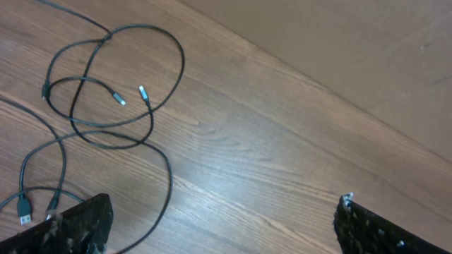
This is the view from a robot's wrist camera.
(1) you're the gripper. is the small plug at [24, 205] less than 300 mm from your fingertips?
Solution: No
